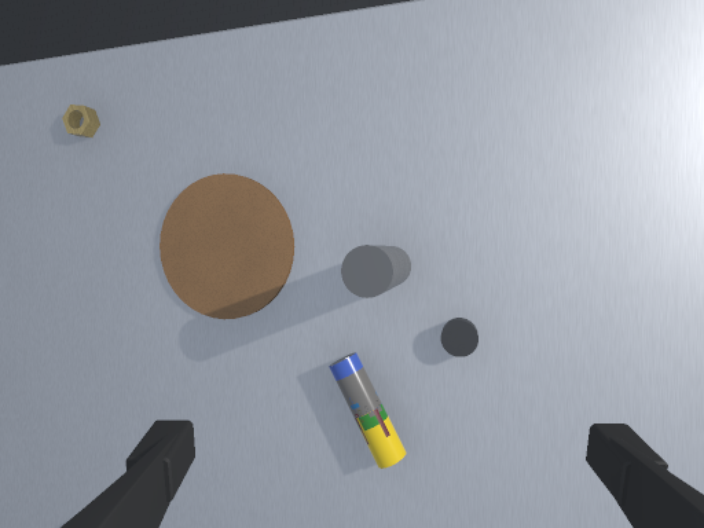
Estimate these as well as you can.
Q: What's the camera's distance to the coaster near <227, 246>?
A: Looks like 306 mm.
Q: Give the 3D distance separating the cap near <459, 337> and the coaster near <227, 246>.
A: About 154 mm apart.
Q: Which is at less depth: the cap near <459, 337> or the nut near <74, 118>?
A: The cap.
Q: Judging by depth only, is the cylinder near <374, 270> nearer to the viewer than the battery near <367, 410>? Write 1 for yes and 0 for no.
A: 1
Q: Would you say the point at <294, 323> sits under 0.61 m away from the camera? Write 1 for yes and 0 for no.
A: 1
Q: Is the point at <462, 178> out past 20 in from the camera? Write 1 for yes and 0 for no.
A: 0
